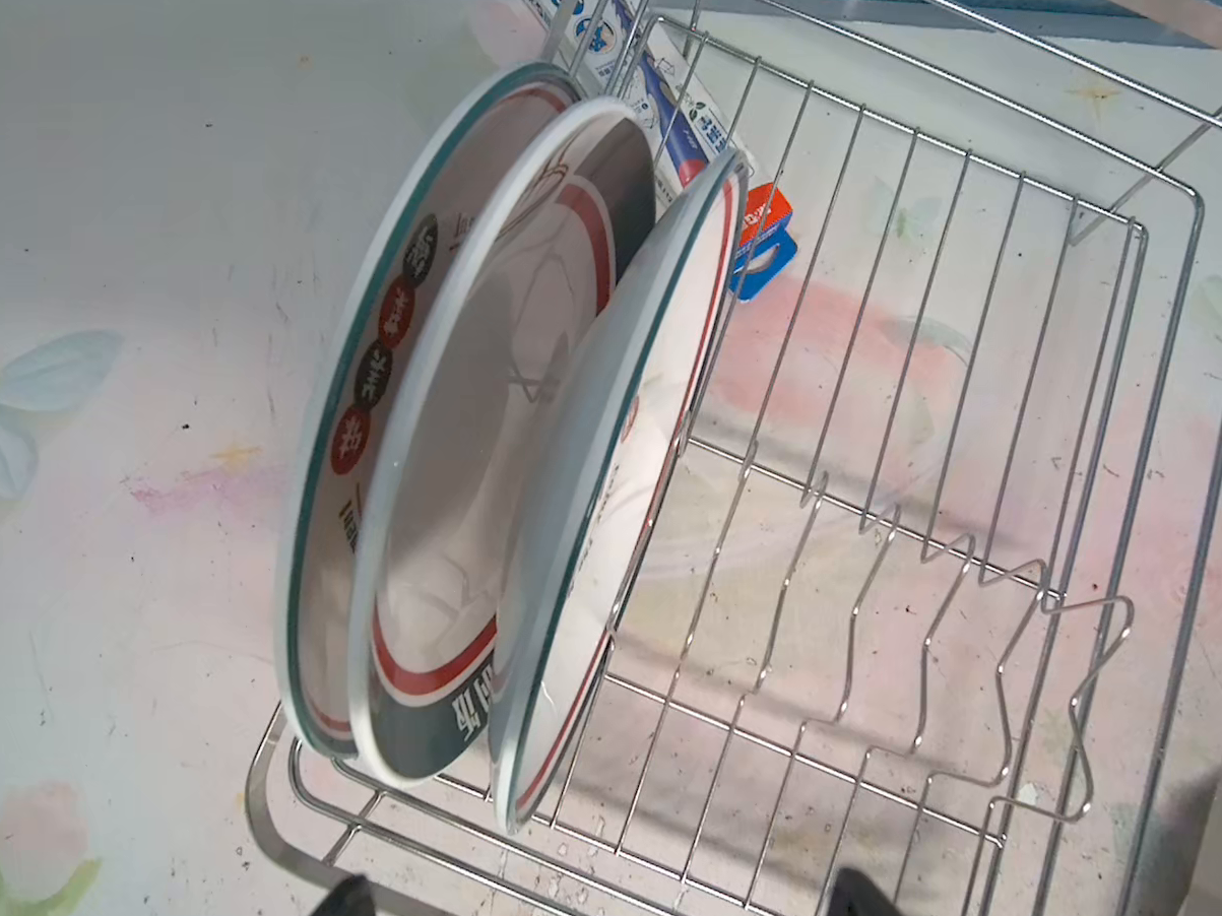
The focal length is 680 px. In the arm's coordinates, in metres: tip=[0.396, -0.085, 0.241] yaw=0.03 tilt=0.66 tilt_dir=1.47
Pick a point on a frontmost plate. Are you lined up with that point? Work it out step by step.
Frontmost plate: pixel (605, 462)
Going straight down, the gripper lands at: (540, 725)
Gap right in the image ≈ 0.006 m
Gap up in the image ≈ 0.067 m
Image right, in the arm's axes = (cos(yaw), sin(yaw)) = (cos(0.03), sin(0.03)) = (1.000, 0.030)
Image up, in the arm's axes = (-sin(yaw), cos(yaw)) = (-0.030, 1.000)
Move = gap right · image right + gap up · image up = 0.006 · (1.000, 0.030) + 0.067 · (-0.030, 1.000) = (0.004, 0.067) m
Goal = tip + move = (0.396, -0.085) + (0.004, 0.067) = (0.400, -0.018) m
Distance to move = √(0.004² + 0.067²) = 0.067 m
Lined up (within 0.02 m)? 0.067 ≥ 0.02, so no
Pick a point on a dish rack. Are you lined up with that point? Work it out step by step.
Dish rack: pixel (910, 623)
Going straight down, the gripper lands at: (540, 725)
Gap right in the image ≈ 0.182 m
Gap up in the image ≈ 0.044 m
Image right, in the arm's axes = (cos(yaw), sin(yaw)) = (cos(0.03), sin(0.03)) = (1.000, 0.030)
Image up, in the arm's axes = (-sin(yaw), cos(yaw)) = (-0.030, 1.000)
Move = gap right · image right + gap up · image up = 0.182 · (1.000, 0.030) + 0.044 · (-0.030, 1.000) = (0.181, 0.049) m
Goal = tip + move = (0.396, -0.085) + (0.181, 0.049) = (0.577, -0.036) m
Distance to move = √(0.181² + 0.049²) = 0.188 m
Lined up (within 0.02 m)? 0.188 ≥ 0.02, so no
